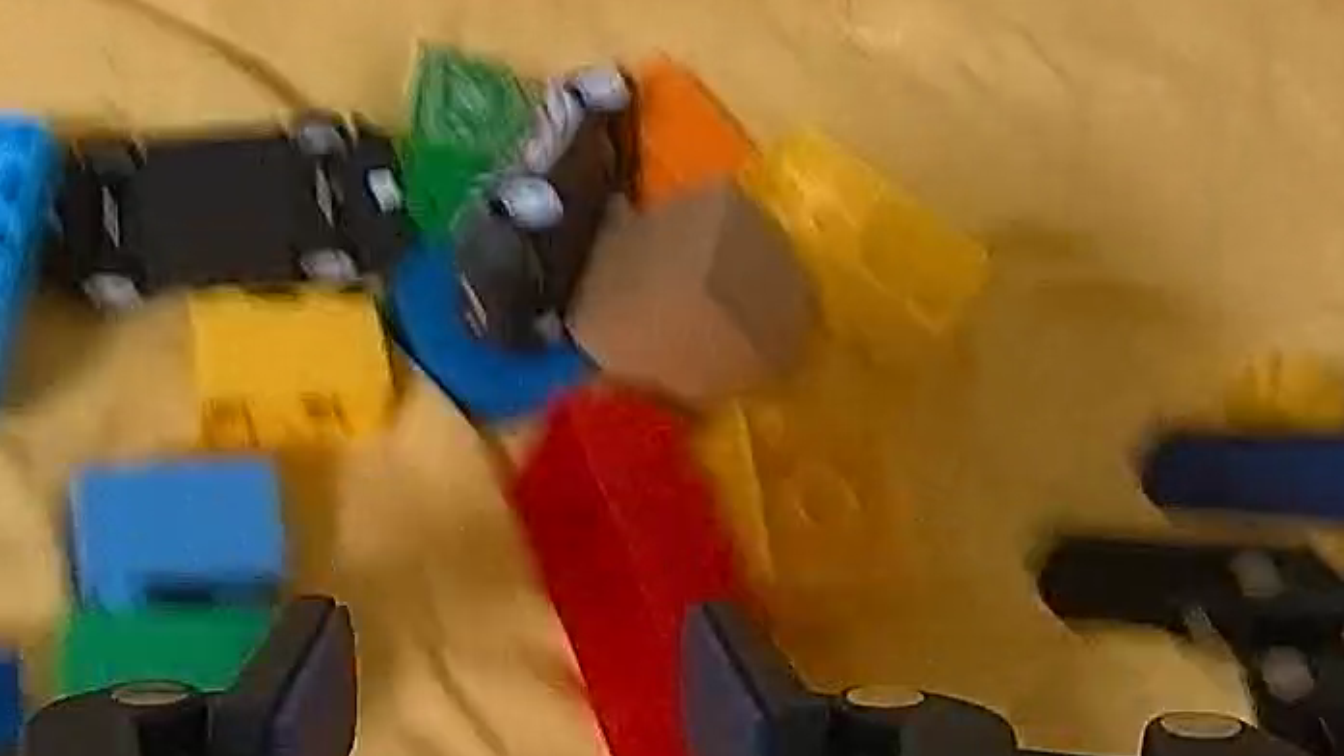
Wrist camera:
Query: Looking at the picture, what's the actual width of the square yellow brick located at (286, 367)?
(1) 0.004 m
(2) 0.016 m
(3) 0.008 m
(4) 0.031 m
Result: (4)
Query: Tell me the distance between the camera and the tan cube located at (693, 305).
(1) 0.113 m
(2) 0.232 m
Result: (2)
